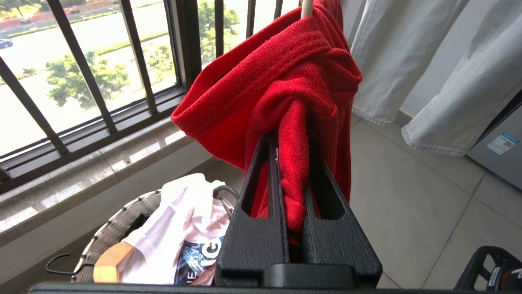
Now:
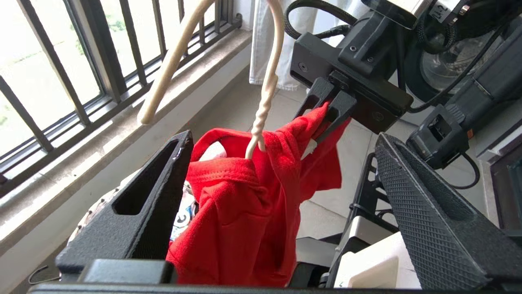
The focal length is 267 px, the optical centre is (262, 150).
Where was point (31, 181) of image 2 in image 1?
[90, 157]
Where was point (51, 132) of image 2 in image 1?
[118, 115]
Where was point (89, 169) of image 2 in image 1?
[143, 159]
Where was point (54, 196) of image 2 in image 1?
[103, 178]
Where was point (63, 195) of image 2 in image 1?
[112, 180]
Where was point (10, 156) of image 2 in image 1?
[78, 129]
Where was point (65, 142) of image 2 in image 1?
[128, 127]
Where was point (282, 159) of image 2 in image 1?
moved
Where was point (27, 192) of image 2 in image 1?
[82, 168]
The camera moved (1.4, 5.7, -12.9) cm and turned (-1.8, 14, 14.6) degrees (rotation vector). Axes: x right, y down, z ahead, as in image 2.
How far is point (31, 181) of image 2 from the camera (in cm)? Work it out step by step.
Match in image 1: (90, 157)
Lens distortion: small
Corrected for the turn = (90, 157) rotated by (1.8, -14, -14.6) degrees = (-12, 211)
Disparity in x = -12 - 31 = -43 px
Pixels from centre = -12 - 262 = -274 px
Depth = (focal length · move right - pixels from centre · move ahead) / disparity = (267 · 1.4 - (-274) · (-12.9)) / (-43) = (373.8 - 3534.6) / (-43) = -3160.8 / (-43) = 73.5 cm
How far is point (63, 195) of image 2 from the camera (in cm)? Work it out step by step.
Match in image 1: (112, 180)
Lens distortion: small
Corrected for the turn = (112, 180) rotated by (1.8, -14, -14.6) degrees = (27, 229)
Disparity in x = 27 - 63 = -36 px
Pixels from centre = 27 - 262 = -235 px
Depth = (focal length · move right - pixels from centre · move ahead) / disparity = (267 · 1.4 - (-235) · (-12.9)) / (-36) = (373.8 - 3031.5) / (-36) = -2657.7 / (-36) = 73.8 cm
